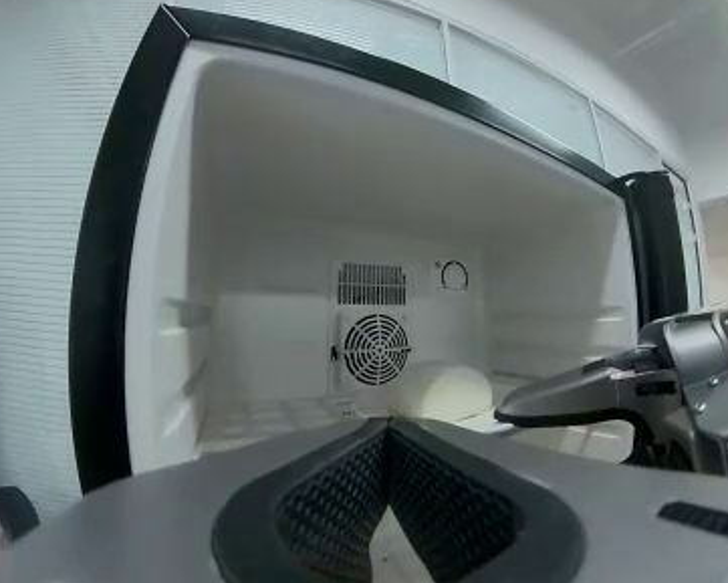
Operator: Measure how much further back the point at (287, 406) is relative to the point at (150, 77). (Unit: cm) Format: JSON
Robot: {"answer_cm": 19.0}
Operator: need distance the fan grille at pixel (374, 352) to the point at (446, 436)
(Unit: cm) Format: JSON
Robot: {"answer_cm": 24.1}
Operator: Could you tell me how far apart the point at (339, 446) and the point at (329, 57) really are (cm)? Format: JSON
Robot: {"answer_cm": 15.9}
